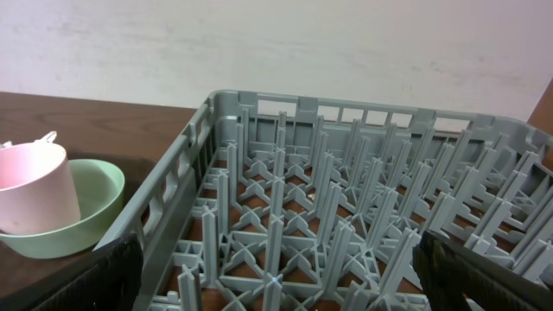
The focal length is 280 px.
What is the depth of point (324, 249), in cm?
29.3
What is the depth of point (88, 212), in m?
0.33
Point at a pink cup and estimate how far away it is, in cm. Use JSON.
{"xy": [39, 204], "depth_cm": 23.9}
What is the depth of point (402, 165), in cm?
37.2
